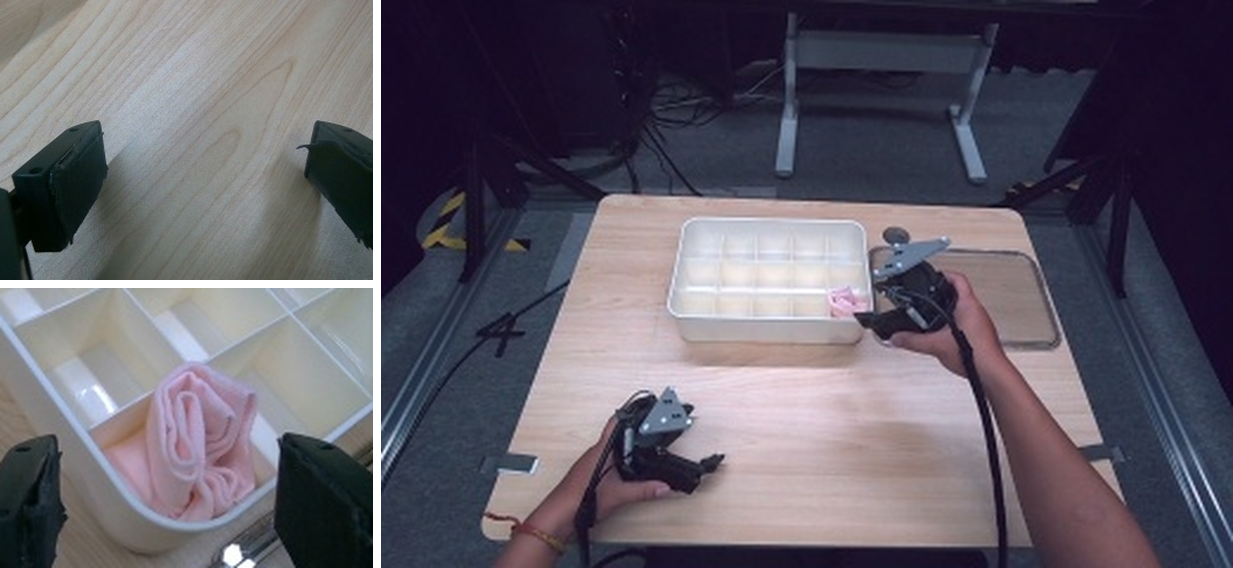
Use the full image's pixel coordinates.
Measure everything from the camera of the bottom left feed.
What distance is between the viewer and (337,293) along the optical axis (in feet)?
0.85

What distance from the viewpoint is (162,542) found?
178 mm

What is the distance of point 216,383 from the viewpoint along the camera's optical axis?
0.19 meters

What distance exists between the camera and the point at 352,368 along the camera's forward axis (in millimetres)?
288

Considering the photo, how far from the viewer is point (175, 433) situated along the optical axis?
18.2 centimetres

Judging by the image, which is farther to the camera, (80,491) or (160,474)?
(80,491)

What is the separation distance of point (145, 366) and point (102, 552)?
0.09 meters

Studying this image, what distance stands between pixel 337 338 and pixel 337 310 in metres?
0.02

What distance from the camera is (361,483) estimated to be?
0.08 metres

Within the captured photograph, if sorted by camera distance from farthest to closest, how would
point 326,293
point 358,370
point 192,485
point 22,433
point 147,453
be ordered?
point 358,370
point 326,293
point 22,433
point 147,453
point 192,485

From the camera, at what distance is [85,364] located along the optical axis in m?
0.25

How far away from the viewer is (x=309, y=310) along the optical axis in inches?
10.01

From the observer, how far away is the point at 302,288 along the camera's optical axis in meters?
0.29

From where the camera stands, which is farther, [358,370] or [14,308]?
[358,370]

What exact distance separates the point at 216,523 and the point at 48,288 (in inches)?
7.08

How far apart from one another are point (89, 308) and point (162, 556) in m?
0.12

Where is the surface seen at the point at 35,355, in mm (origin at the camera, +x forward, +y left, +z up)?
(219, 73, 35)

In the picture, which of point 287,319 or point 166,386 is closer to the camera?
point 166,386

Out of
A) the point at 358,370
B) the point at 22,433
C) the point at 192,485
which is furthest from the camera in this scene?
the point at 358,370

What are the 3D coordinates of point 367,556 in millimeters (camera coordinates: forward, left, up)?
(74, -27, -19)

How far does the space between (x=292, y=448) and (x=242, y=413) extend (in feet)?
0.30

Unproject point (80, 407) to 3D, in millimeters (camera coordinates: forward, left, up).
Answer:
(235, 54, 10)

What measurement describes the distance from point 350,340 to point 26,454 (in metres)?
0.24
